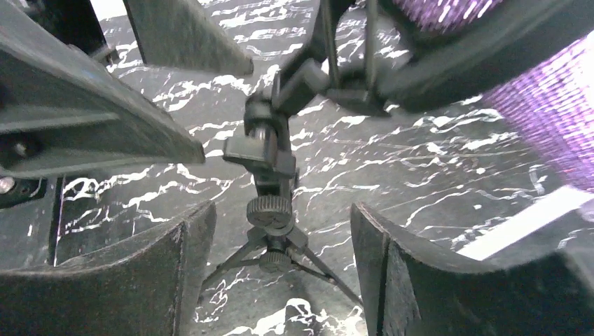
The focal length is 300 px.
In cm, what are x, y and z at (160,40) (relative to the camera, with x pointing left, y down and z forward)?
(8.4, -8.0, 18.4)

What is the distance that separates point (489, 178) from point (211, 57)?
0.309 m

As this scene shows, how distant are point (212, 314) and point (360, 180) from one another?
0.195 metres

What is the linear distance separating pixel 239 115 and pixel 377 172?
188mm

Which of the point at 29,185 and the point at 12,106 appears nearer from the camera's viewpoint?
the point at 12,106

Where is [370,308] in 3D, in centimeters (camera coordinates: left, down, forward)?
(-2.8, 5.2, 11.4)

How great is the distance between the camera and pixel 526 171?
33.5 centimetres

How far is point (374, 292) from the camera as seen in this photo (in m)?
0.109

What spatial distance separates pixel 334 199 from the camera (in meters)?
0.318

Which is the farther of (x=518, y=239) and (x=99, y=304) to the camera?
(x=518, y=239)

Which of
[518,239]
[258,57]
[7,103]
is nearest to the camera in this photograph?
[7,103]

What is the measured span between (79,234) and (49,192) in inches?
2.90

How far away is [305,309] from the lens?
25.7 centimetres

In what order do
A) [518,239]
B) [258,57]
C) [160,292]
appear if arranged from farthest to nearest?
1. [258,57]
2. [518,239]
3. [160,292]

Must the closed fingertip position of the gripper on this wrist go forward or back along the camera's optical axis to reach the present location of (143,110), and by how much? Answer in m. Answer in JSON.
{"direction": "back", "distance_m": 0.032}

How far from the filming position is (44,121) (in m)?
0.115

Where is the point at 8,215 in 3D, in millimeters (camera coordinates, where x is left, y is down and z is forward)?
(304, 46, 316)

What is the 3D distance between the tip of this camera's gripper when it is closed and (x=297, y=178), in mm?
184

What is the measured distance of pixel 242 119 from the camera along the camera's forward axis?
387 millimetres

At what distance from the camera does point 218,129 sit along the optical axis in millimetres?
377

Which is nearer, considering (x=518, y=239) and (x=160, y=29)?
(x=160, y=29)

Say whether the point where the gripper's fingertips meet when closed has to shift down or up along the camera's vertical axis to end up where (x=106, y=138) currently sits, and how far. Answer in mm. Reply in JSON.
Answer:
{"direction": "up", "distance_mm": 31}

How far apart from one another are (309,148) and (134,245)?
0.280 meters

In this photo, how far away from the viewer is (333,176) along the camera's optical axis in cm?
33.4

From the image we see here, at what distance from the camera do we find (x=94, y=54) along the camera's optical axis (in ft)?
0.590

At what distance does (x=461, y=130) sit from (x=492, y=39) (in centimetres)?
33.7

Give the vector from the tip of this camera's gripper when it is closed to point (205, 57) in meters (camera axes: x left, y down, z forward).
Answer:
(0.050, -0.088, 0.039)
